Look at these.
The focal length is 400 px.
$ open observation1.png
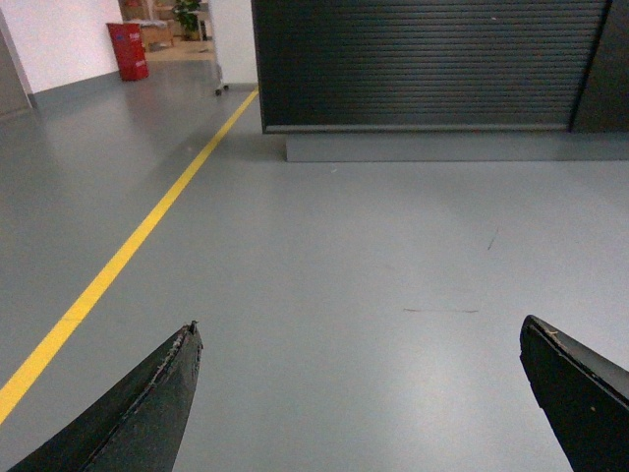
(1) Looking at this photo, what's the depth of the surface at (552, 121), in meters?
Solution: Close to 1.67 meters.
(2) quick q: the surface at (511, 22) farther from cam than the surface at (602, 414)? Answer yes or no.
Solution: yes
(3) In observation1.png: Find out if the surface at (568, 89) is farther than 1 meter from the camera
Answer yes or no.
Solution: yes
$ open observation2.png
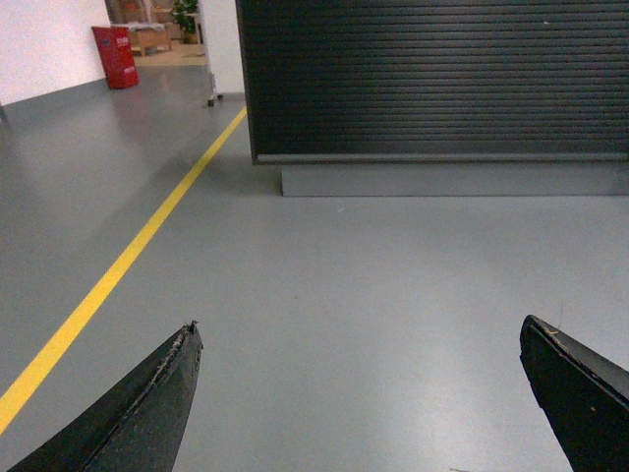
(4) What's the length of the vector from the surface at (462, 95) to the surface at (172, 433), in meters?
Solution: Roughly 1.42 meters in a straight line.
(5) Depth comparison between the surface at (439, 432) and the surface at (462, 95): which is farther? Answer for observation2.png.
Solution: The surface at (462, 95) is the farther one.
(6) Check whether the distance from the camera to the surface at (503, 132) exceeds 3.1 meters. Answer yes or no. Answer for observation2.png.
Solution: no
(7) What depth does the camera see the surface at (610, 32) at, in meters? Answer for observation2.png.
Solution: I'd say 1.17 meters.
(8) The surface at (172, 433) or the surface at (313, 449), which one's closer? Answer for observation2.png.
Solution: The surface at (172, 433) sits closer.
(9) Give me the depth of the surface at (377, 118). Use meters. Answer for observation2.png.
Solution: It's about 1.35 meters away.
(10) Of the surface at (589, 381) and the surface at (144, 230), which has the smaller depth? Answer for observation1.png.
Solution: The surface at (589, 381), it seems.
